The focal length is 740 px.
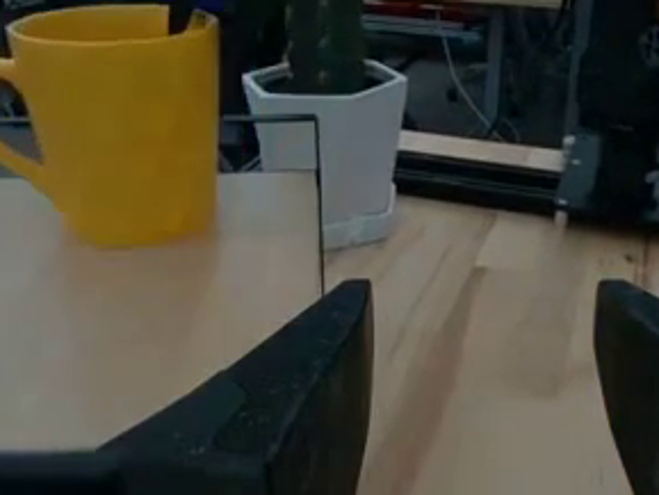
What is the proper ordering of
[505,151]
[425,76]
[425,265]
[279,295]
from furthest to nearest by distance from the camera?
[425,76] > [505,151] > [425,265] > [279,295]

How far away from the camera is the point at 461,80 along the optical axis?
11.440ft

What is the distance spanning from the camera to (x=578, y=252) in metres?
0.631

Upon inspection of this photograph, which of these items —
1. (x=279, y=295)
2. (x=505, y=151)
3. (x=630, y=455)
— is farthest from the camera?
(x=505, y=151)

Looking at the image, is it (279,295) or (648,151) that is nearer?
(279,295)

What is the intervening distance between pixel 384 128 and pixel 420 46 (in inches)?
123.83

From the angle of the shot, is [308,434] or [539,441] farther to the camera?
[539,441]

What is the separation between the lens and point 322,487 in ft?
0.253

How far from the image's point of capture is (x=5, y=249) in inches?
14.29

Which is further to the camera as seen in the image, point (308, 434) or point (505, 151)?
point (505, 151)

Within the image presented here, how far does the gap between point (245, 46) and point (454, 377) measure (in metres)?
0.262

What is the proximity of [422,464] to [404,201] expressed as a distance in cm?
35.1

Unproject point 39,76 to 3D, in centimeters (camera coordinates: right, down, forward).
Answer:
(-12.1, -7.3, 32.6)

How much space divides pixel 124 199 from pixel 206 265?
0.160 feet

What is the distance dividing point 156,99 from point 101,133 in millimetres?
28

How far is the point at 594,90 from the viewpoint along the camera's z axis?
627 mm

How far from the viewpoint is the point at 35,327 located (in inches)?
12.00

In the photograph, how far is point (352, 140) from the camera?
609 millimetres

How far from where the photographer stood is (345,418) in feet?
0.284

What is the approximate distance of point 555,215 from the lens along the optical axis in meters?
0.687

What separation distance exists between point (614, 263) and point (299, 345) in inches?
22.93

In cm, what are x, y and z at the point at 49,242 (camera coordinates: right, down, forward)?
(-13.0, -0.3, 36.7)

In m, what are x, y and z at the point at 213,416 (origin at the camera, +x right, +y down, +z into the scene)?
(-0.010, 0.015, 0.069)
